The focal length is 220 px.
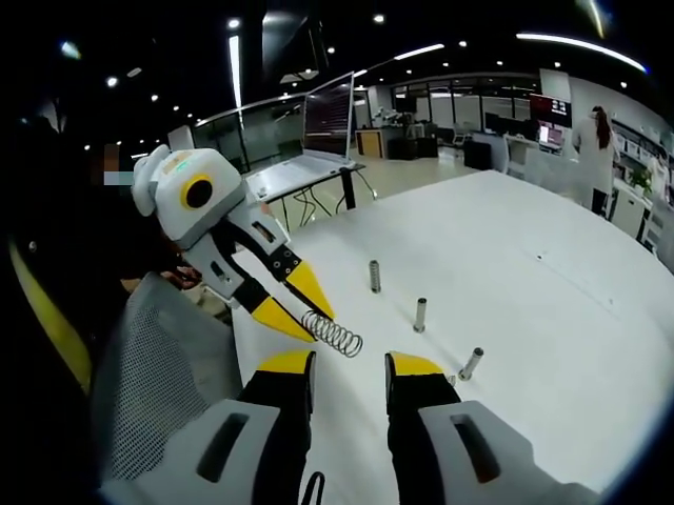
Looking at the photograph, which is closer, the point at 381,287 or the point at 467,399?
the point at 467,399

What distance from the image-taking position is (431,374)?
0.079 metres

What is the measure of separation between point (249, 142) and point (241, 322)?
6.268 m

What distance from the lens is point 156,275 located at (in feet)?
0.776

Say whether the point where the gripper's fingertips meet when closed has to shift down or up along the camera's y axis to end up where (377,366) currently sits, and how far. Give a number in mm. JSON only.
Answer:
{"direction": "down", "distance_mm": 75}

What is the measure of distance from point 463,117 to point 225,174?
6.341m

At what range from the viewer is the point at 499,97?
336.9 cm

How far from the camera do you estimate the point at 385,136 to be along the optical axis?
4364 mm

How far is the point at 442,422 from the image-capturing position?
0.048 meters

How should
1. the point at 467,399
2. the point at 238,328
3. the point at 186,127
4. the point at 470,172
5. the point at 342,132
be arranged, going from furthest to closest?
1. the point at 186,127
2. the point at 470,172
3. the point at 342,132
4. the point at 238,328
5. the point at 467,399

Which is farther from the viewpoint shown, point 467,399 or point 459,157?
point 459,157

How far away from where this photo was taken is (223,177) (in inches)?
5.57

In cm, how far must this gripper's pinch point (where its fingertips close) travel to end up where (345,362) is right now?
15.7

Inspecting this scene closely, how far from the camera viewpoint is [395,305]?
1.091 feet

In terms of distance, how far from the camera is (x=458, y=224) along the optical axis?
19.69 inches

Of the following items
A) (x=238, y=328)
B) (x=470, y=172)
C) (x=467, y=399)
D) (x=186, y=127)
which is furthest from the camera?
(x=186, y=127)

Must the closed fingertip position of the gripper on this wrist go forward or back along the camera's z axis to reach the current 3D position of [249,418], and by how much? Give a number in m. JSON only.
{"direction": "back", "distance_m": 0.074}

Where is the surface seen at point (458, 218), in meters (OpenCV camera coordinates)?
(0.297, -0.102, 0.528)

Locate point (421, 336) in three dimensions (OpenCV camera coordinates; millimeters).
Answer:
(103, 108, 278)

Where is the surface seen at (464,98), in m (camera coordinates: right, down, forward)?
(3.073, -4.102, 4.052)

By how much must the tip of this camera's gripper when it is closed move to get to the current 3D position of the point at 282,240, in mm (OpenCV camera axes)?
(-54, -75, 47)

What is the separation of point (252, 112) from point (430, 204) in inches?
246.32

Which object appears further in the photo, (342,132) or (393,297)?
(342,132)

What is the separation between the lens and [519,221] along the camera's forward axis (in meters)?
0.472

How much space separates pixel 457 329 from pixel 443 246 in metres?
0.211

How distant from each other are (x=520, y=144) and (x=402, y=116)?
3.584m

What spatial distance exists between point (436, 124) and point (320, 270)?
5.852 m
